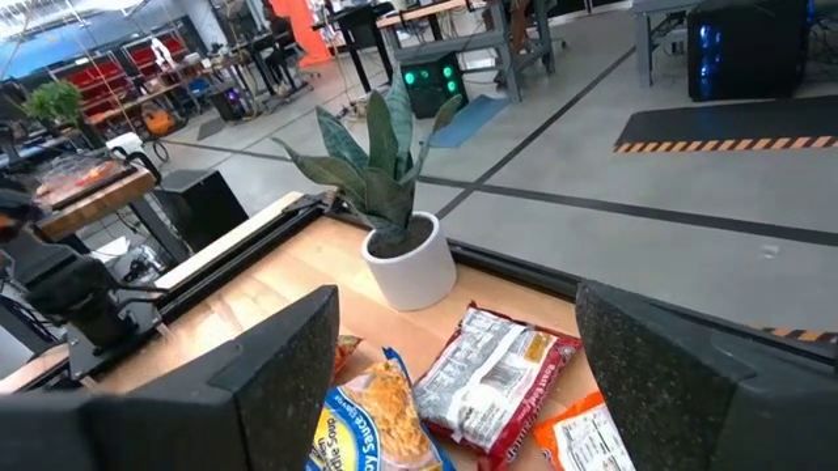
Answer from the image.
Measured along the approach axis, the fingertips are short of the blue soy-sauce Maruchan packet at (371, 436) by 149 mm.
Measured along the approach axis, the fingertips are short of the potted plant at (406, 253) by 338 mm.
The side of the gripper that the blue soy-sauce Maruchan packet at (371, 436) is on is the left.
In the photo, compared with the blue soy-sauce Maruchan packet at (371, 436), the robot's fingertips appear higher.
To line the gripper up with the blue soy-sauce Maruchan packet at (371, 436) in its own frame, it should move 45 mm to the left and 200 mm down.
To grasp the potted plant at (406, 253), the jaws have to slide left.
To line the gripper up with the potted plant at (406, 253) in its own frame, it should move 22 mm to the left and 130 mm down.
